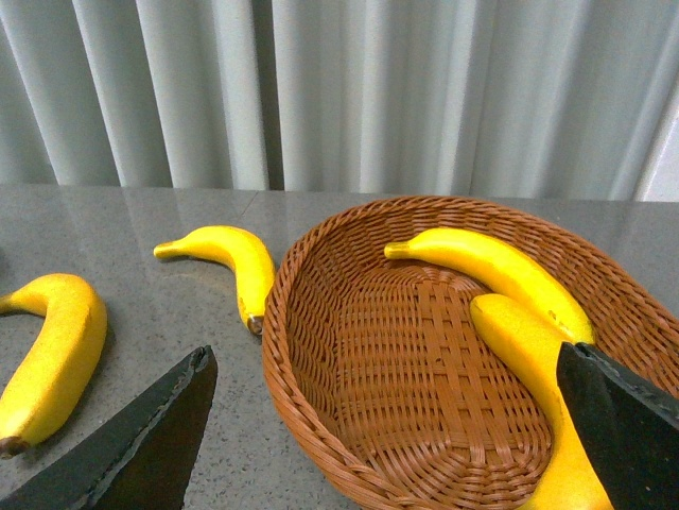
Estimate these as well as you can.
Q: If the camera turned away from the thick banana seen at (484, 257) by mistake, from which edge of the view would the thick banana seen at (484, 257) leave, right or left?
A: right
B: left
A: A: right
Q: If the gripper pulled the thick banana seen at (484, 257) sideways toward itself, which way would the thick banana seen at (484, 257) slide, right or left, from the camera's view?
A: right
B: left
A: B: left
